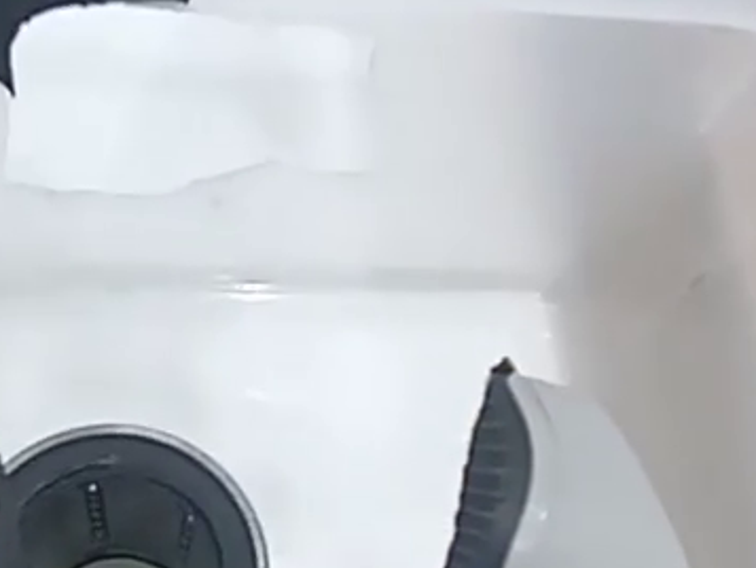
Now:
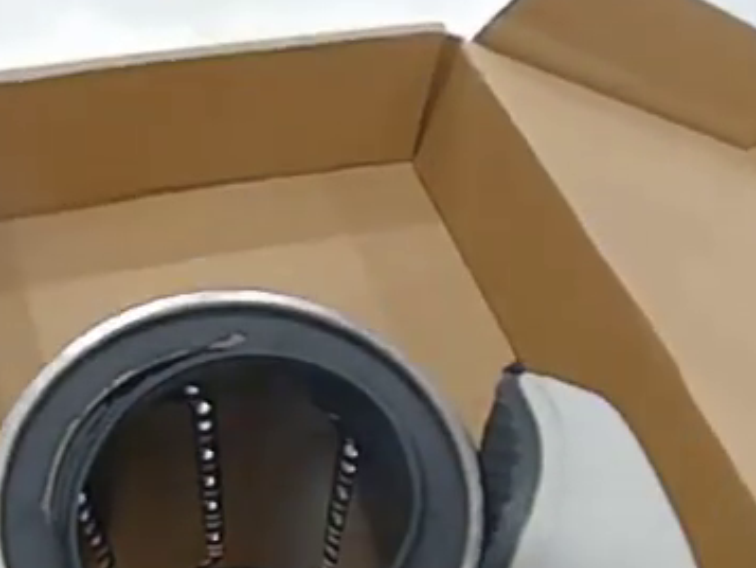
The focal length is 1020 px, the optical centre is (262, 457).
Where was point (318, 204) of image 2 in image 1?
out of view
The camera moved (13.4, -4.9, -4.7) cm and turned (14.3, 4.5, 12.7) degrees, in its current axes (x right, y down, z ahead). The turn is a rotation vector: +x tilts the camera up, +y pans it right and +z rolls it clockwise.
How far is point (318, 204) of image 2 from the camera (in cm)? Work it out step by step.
In image 1: out of view, so can't triangulate
Depth by eye ≈ 44.3 cm
